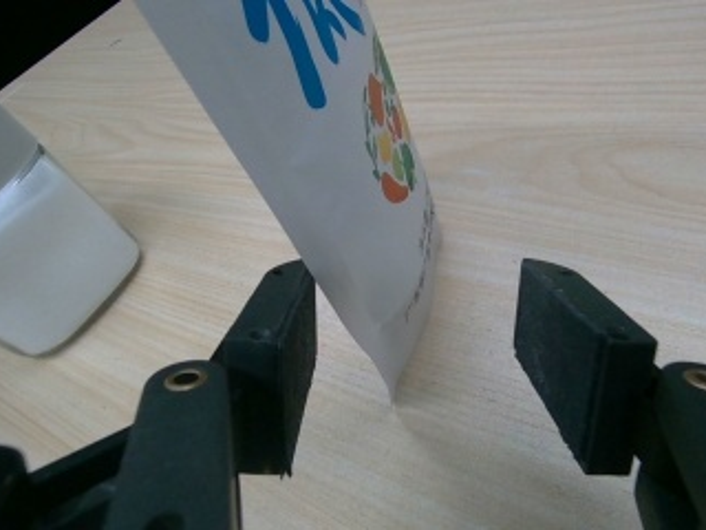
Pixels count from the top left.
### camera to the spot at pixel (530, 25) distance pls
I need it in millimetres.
About 262 mm.

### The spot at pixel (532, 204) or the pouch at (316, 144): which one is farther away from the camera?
The spot at pixel (532, 204), I'd say.

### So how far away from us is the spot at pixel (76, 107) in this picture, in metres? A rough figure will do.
It's about 0.41 m away.

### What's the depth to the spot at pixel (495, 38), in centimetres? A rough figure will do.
Estimated at 26 cm.

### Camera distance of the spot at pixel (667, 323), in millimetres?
The spot at pixel (667, 323) sits about 138 mm away.

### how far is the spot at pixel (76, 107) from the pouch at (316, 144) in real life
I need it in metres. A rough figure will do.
It's about 0.41 m.

